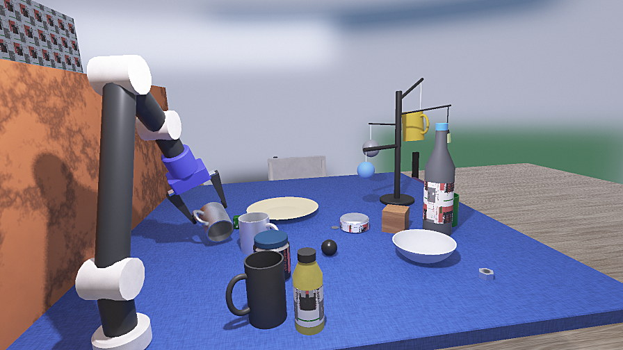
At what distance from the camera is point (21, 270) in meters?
0.562

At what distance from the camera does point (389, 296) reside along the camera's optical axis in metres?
0.620

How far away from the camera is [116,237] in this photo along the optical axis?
47.7 centimetres

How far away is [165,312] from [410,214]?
759 millimetres

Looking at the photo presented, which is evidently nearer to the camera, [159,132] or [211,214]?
[159,132]

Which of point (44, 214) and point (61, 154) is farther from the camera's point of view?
point (61, 154)

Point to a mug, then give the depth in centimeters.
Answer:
[252, 229], 79.6 centimeters

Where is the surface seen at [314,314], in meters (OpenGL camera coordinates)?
(0.005, -0.223, -0.517)

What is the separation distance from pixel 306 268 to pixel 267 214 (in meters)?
0.356

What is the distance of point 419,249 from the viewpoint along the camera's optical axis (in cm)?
79.7

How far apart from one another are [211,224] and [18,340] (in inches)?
15.79

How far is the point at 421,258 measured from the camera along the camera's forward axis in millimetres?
706

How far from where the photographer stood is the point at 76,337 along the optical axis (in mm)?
540

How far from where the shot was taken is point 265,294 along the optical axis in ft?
1.730

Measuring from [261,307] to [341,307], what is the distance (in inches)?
5.93

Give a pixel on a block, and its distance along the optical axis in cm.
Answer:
(395, 219), 89.8 cm

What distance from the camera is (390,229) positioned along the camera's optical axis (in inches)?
35.85

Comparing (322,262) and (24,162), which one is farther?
(322,262)

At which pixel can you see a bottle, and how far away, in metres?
[308,293], 0.507 metres

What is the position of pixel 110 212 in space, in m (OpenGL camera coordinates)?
(-0.294, -0.056, -0.477)
